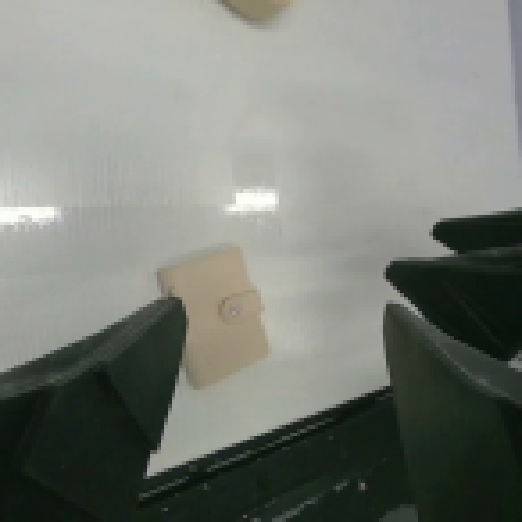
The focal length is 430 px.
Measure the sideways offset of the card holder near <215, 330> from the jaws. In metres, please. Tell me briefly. Estimate: 0.065 m to the left.
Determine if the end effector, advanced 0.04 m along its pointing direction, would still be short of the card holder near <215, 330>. Yep.
